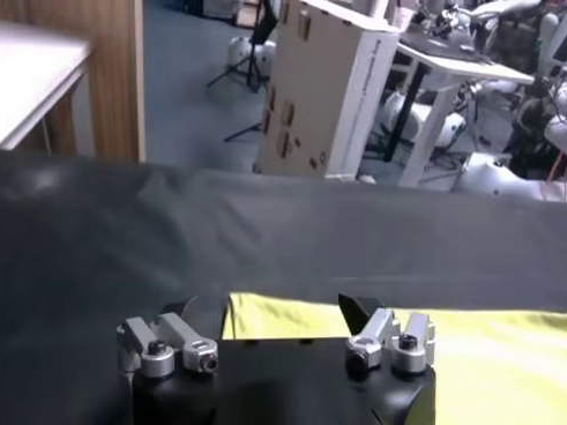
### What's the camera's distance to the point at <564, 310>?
14.1 inches

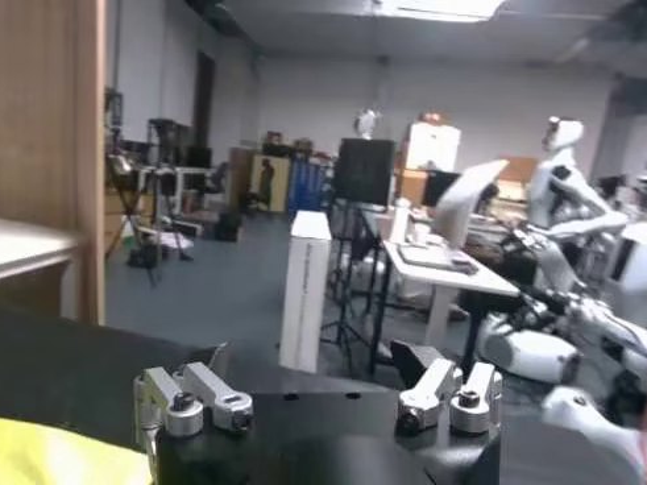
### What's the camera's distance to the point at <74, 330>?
25.6 inches

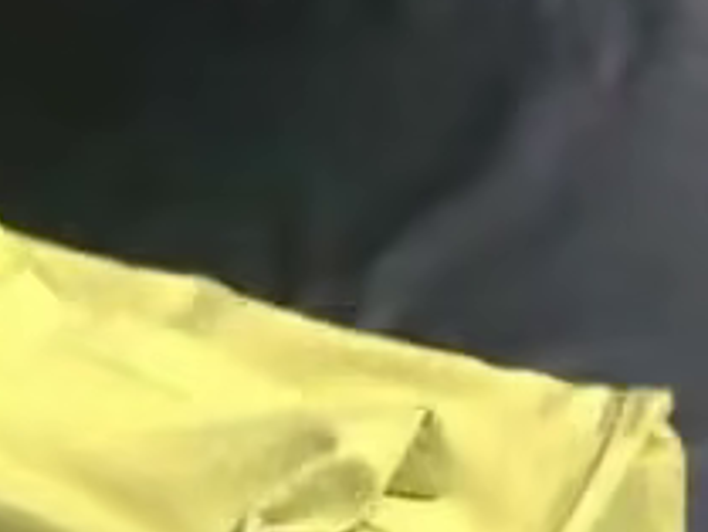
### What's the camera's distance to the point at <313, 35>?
16.5 inches

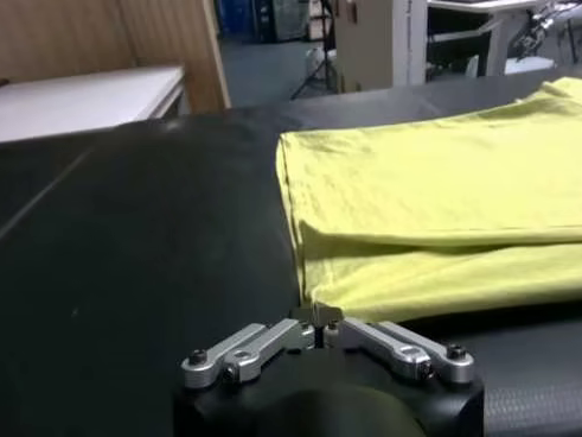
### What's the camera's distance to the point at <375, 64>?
54.6 inches

